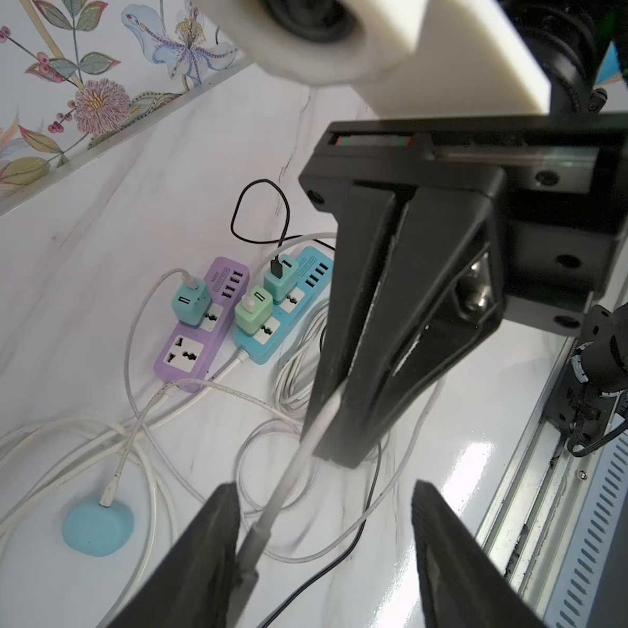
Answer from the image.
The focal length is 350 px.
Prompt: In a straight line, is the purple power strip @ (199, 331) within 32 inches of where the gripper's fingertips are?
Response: yes

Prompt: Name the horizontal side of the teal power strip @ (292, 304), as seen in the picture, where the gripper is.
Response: right

